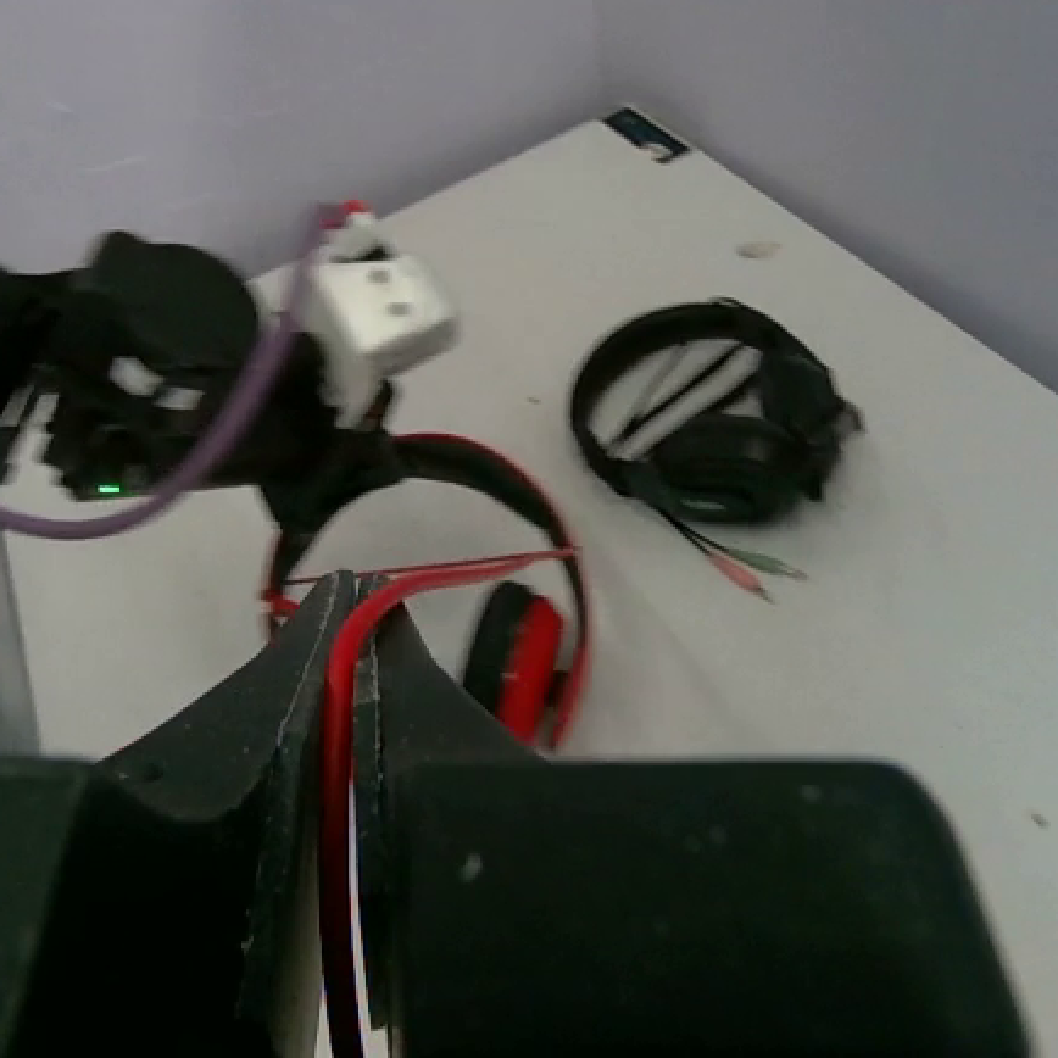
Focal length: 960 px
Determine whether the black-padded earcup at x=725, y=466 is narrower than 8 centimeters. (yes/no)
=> Yes
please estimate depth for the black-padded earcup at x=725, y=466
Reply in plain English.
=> The black-padded earcup at x=725, y=466 lies at roughly 56.9 centimeters from the camera.
